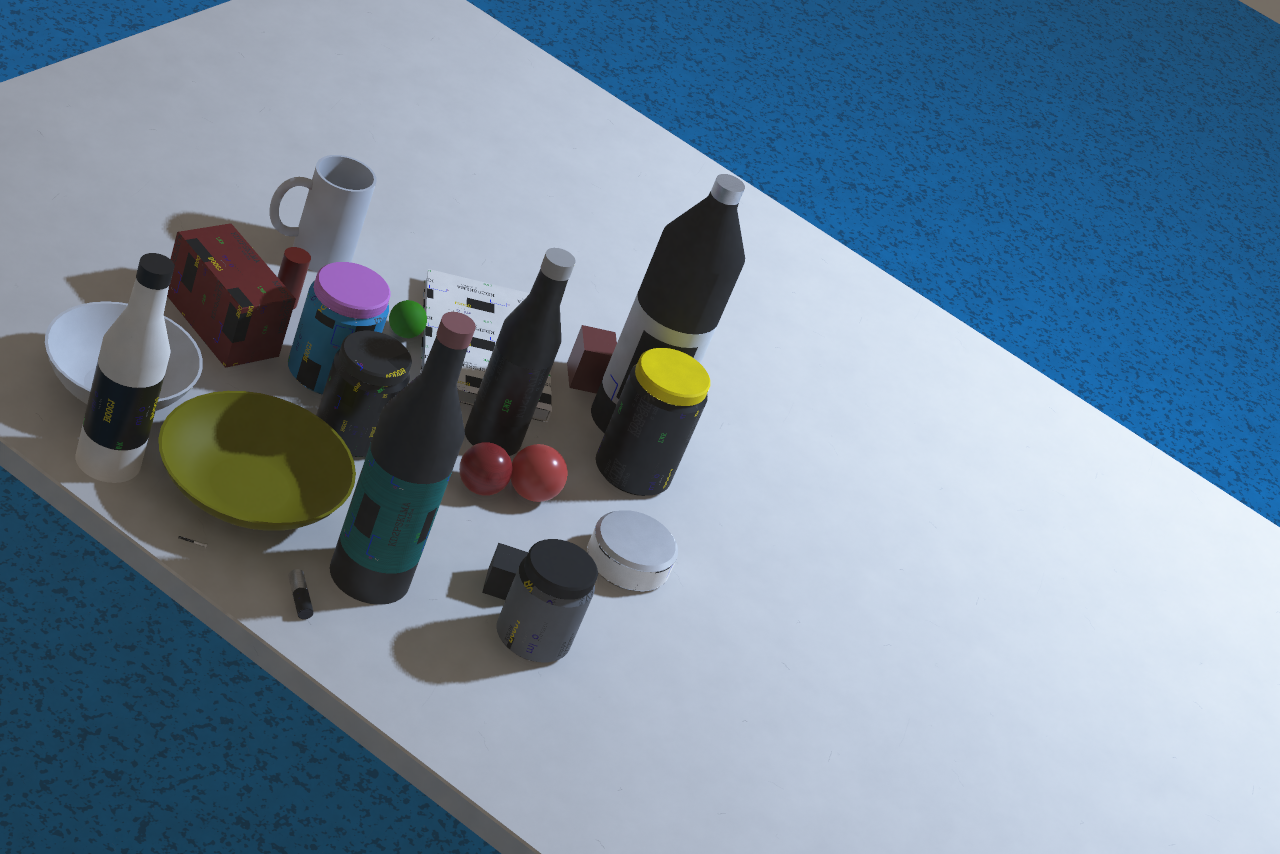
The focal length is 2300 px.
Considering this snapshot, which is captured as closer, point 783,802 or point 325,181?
point 783,802

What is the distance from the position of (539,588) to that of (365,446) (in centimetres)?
28.0

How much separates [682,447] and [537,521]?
6.66 inches

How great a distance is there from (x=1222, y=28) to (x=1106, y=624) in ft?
13.211

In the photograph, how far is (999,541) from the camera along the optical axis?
248.7cm

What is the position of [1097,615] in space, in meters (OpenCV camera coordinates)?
(0.485, 0.200, 2.442)

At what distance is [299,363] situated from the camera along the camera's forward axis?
7.507 ft

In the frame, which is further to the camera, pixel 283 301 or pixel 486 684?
pixel 283 301

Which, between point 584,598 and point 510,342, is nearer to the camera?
point 584,598

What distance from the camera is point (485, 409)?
90.18 inches

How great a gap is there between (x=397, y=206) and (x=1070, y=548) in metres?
0.841

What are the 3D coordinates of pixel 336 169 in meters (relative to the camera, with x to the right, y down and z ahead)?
(-0.322, -0.274, 2.448)

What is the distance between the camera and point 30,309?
225.7cm

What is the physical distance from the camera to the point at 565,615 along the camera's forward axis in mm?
2067

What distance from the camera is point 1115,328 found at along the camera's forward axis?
4.710m

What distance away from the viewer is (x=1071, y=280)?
15.757 feet

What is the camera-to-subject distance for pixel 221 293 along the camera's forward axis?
7.421 ft
